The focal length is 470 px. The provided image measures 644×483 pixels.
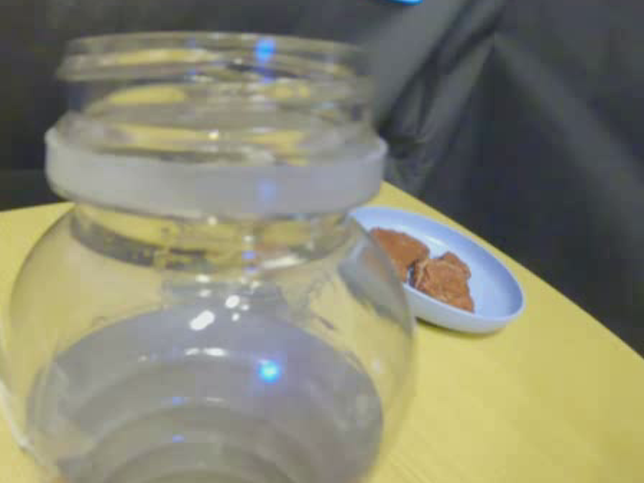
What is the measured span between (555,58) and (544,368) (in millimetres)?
882

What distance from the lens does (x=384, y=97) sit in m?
0.780

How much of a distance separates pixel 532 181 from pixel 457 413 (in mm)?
856

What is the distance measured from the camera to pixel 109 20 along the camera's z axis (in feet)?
1.368

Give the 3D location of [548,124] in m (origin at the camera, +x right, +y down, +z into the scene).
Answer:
(0.524, -0.315, 0.953)

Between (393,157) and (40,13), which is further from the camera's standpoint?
(393,157)

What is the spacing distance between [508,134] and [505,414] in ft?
2.857

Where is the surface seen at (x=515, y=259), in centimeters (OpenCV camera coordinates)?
(45.8, 3.2, 104.8)

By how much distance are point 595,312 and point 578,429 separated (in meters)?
0.752

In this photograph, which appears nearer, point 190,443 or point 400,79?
point 190,443

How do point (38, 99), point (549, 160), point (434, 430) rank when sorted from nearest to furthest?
point (434, 430), point (38, 99), point (549, 160)

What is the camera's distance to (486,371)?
351 mm

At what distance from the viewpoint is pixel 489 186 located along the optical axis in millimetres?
1058

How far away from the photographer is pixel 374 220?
0.490m

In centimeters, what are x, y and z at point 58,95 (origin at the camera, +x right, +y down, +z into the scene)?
(-26.1, -18.9, 41.9)

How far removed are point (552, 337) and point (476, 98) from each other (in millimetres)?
768

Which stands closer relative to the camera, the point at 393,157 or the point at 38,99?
the point at 38,99

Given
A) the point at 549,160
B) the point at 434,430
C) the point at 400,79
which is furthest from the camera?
the point at 549,160

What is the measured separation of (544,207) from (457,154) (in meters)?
0.241

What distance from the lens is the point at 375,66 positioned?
733 mm

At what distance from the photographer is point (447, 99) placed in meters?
0.922

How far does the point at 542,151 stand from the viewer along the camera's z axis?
97.4 cm

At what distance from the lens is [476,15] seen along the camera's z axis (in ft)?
2.888
